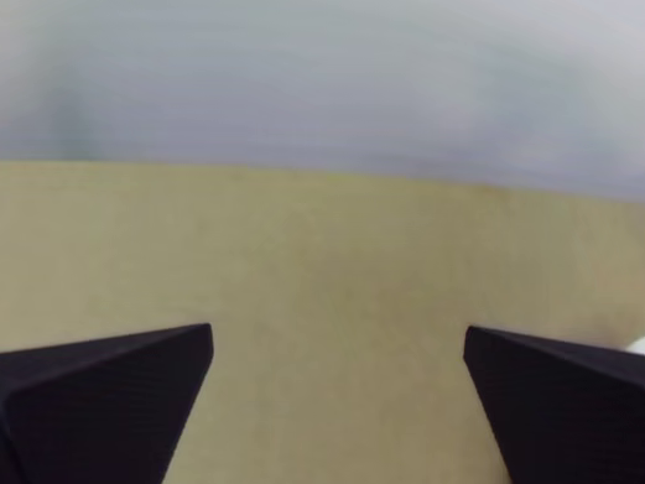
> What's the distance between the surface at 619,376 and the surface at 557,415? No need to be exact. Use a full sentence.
Taking depth into account, the surface at 619,376 and the surface at 557,415 are 2 cm apart.
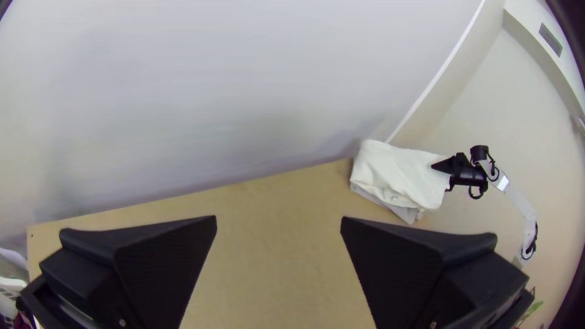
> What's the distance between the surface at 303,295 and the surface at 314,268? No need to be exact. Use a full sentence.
Taking depth into account, the surface at 303,295 and the surface at 314,268 are 7 cm apart.
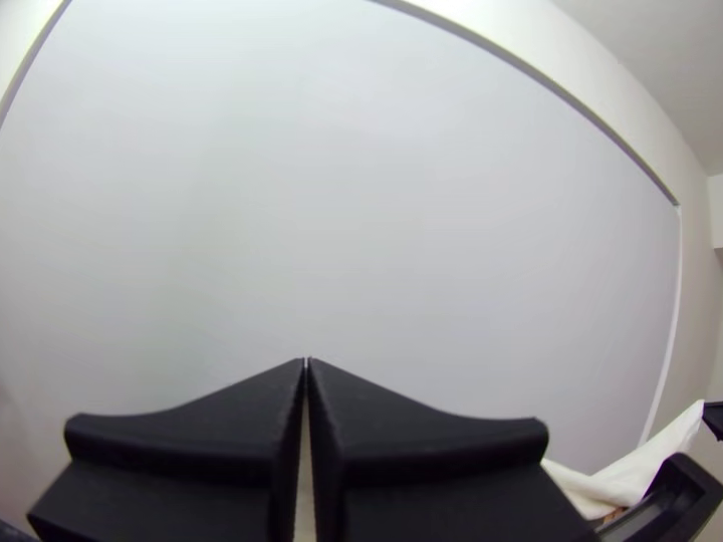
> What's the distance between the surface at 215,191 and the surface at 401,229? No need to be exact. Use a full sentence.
Taking depth into account, the surface at 215,191 and the surface at 401,229 are 30 cm apart.
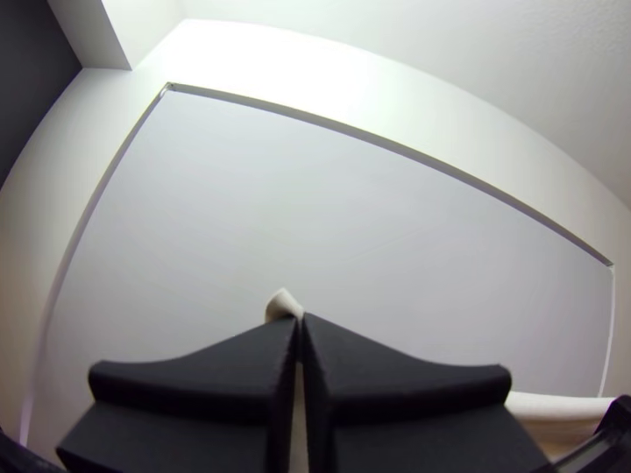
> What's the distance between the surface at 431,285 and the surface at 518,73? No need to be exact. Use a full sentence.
Taking depth into account, the surface at 431,285 and the surface at 518,73 are 81 cm apart.
